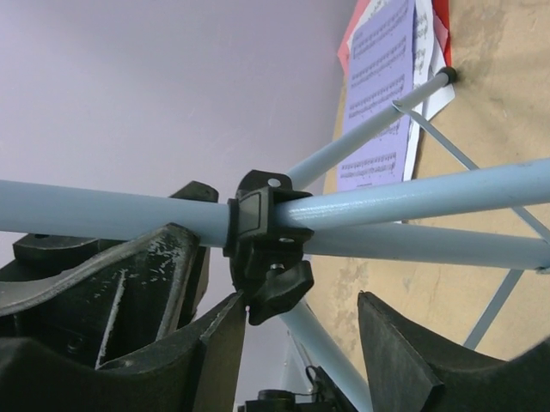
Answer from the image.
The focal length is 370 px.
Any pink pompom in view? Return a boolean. false
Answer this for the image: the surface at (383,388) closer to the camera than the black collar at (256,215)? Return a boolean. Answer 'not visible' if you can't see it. true
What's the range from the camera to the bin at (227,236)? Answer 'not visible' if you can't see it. not visible
